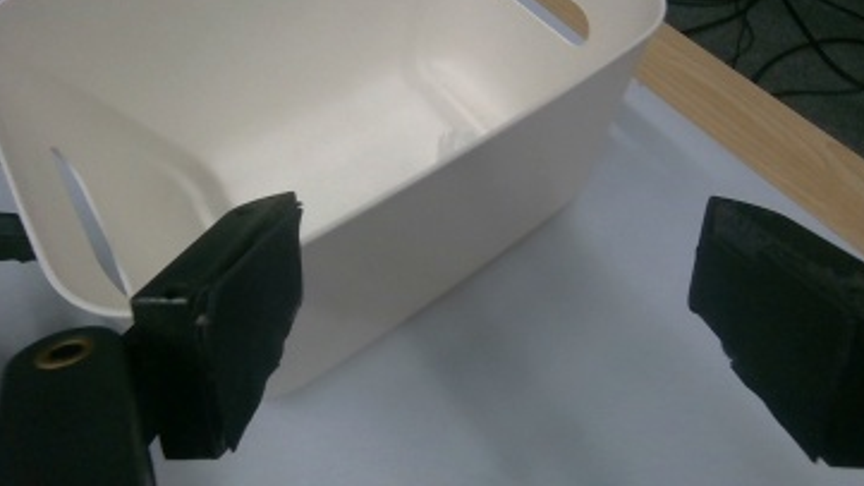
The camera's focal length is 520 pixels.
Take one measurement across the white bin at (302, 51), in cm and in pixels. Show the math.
Physical size: about 24.9 cm
Edge pixels: (29, 233), (661, 6)
Size in pixels = sqrt((661 - 29)^2 + (233 - 6)^2) = 672 px
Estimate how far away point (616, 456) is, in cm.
26.0
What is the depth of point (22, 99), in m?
0.22
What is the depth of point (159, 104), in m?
0.30
